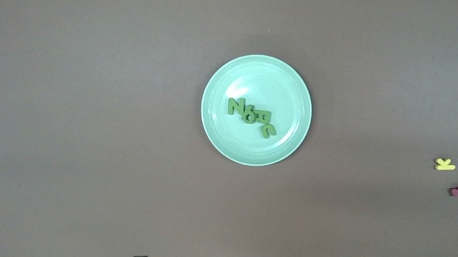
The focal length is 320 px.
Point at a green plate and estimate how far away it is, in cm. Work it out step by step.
Pixel: (239, 129)
Edges: (201, 110), (311, 110)
Apparent span = 311 - 201 = 110 px
Physical span ≈ 19.8 cm
Distance from the camera = focal length · physical span / apparent span = 320 · 19.8 / 110 = 57.6 cm
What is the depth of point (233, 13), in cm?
57.1
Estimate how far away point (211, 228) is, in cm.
64.2
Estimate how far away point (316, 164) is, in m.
0.61
